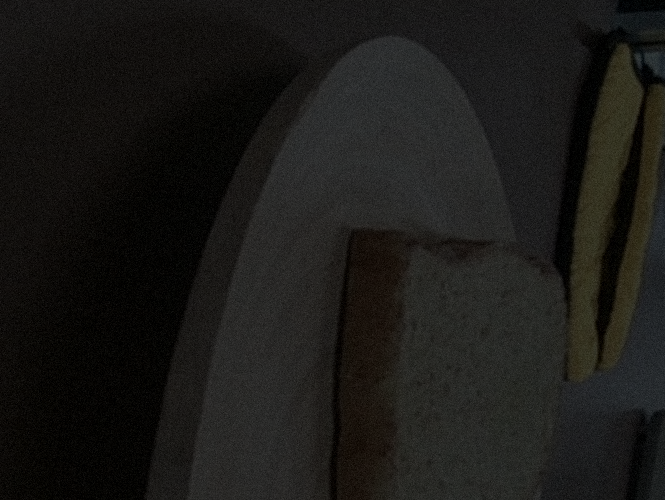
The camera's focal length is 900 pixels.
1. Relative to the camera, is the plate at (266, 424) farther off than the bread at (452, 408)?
No.
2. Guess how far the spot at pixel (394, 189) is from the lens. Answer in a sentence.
I'd say 28.1cm.
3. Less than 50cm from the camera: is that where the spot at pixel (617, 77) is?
No.
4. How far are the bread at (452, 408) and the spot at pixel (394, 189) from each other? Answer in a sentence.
I get 7.2cm.
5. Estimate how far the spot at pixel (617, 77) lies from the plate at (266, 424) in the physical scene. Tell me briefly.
Estimated: 49.2cm.
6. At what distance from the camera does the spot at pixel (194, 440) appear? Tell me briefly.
14.8cm from the camera.
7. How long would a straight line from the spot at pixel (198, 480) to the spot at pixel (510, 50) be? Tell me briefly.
Around 37.4cm, point to point.
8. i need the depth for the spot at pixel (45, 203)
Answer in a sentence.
I'd estimate 18.0cm.
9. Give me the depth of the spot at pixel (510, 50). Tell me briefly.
47.9cm, roughly.
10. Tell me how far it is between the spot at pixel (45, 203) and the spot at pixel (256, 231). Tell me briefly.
Looks like 4.4cm.
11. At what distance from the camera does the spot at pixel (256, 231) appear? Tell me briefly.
17.9cm, roughly.
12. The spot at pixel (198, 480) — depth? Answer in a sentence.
The spot at pixel (198, 480) sits about 14.8cm away.
